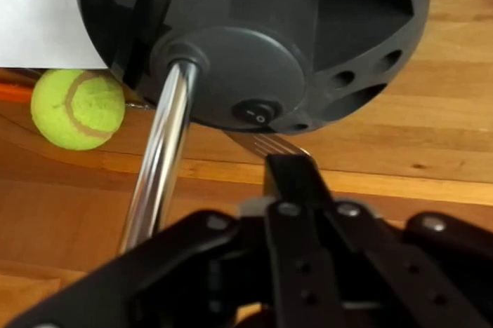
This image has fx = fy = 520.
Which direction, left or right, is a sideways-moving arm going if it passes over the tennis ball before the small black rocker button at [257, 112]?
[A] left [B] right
[B] right

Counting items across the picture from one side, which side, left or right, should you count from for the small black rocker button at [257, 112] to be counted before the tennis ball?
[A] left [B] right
[B] right

